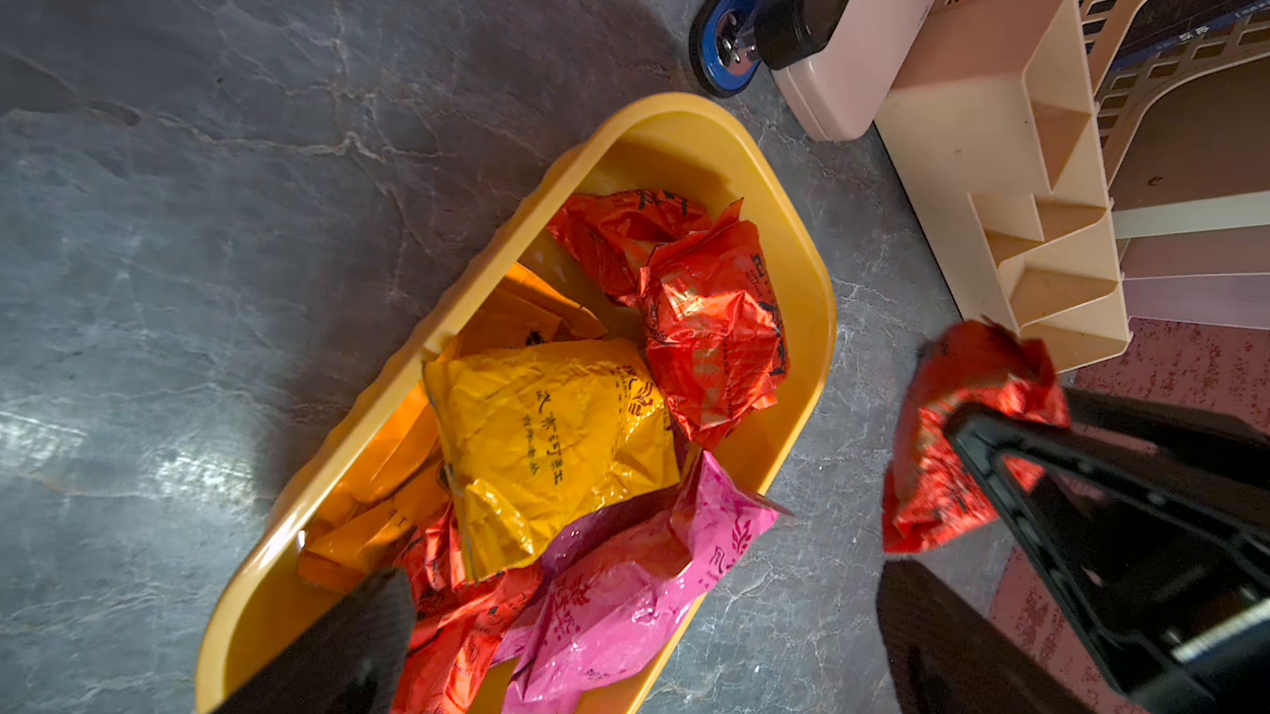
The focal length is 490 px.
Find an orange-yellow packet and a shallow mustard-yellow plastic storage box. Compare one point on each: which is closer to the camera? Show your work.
Orange-yellow packet: pixel (556, 423), depth ≈ 14.9 cm
Shallow mustard-yellow plastic storage box: pixel (673, 142), depth ≈ 20.4 cm
Compare the depths: 14.9 < 20.4
Closer to the camera: orange-yellow packet
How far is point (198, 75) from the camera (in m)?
0.151
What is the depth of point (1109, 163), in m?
0.360
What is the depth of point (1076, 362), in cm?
44.7
